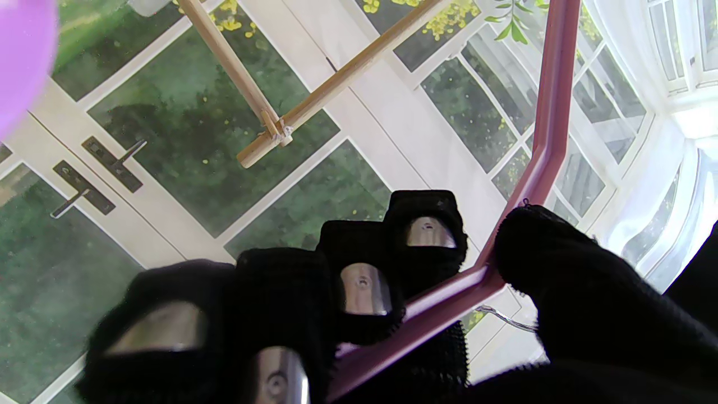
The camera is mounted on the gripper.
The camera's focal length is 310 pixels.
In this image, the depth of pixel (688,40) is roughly 0.610 m.
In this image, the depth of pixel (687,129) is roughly 0.633 m.
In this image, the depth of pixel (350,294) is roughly 0.073 m.
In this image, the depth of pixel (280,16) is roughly 0.376 m.
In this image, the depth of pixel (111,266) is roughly 0.367 m.
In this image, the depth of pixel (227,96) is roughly 0.369 m.
